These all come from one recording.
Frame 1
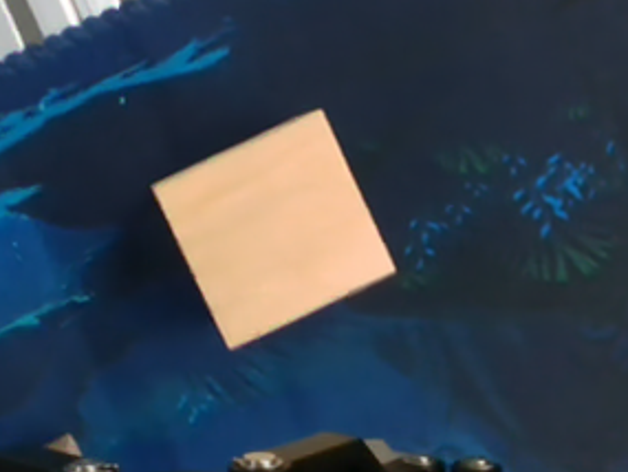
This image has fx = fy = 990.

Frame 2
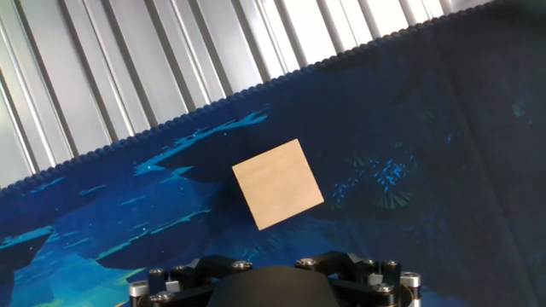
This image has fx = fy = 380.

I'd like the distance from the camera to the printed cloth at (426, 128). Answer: Approximately 402 millimeters.
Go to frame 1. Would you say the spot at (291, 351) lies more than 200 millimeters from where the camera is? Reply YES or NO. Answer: YES
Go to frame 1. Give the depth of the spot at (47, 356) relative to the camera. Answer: Estimated at 373 millimeters.
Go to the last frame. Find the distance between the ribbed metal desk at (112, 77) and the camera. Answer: Around 386 millimeters.
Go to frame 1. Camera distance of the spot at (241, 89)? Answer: Maybe 380 millimeters.
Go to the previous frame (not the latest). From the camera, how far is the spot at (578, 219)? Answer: The camera is 407 millimeters from the spot at (578, 219).
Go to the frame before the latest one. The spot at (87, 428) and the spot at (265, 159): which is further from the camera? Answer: I'd go with the spot at (87, 428).
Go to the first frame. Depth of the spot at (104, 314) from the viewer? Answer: About 376 millimeters from the camera.
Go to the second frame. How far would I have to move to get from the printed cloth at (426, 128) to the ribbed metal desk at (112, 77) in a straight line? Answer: The distance is about 325 millimeters.
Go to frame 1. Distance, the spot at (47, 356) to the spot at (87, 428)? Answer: Approximately 32 millimeters.
